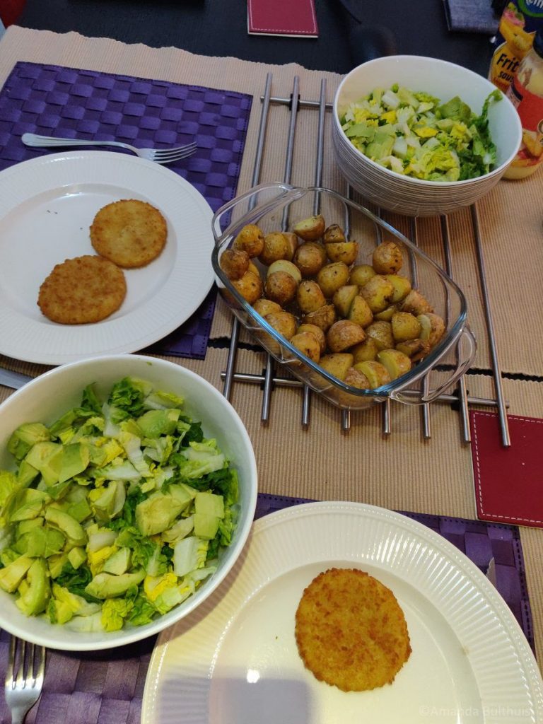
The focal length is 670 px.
The estimated depth of the round potato croquette patty seen at (352,631) from the camera is 51.4 cm.
In this photo, of the stainless steel fork seen at (138,152) and the avocado chunk seen at (113,583), the more distant one is the stainless steel fork.
The range from the camera to the metal trivet rack seen at (270,363) is 63.5 cm.
